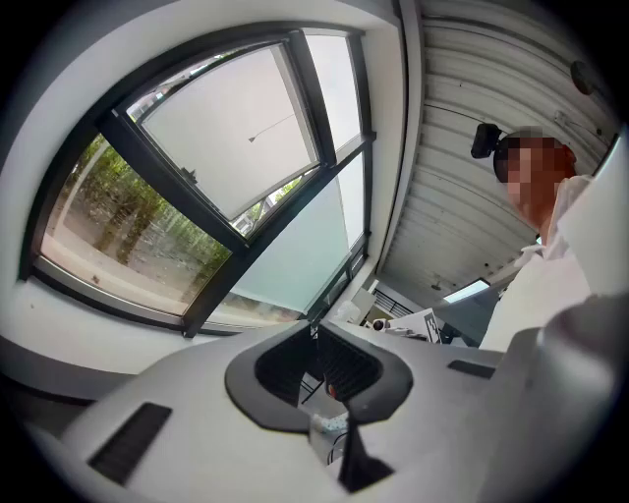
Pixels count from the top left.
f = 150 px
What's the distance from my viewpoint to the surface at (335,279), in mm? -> 2375 mm.
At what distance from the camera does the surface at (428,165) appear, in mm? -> 1294 mm.
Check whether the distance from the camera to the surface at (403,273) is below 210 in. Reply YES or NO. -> YES.
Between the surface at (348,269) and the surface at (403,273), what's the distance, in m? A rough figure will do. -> 1.89 m.
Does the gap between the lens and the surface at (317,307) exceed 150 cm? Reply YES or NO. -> YES.
